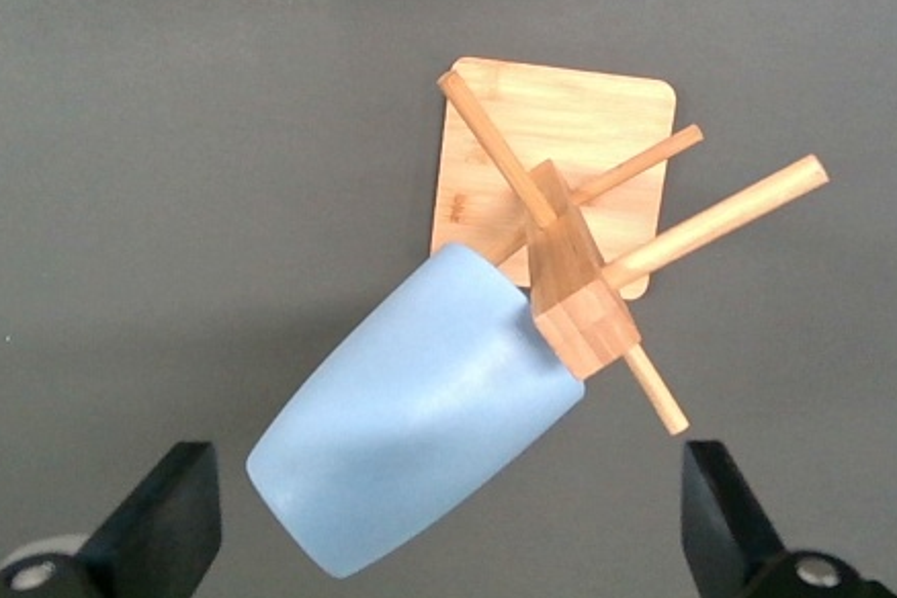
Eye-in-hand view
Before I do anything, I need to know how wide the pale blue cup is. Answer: Approx. 70 millimeters
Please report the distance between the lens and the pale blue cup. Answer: Approx. 268 millimeters
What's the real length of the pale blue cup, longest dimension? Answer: Approx. 112 millimeters
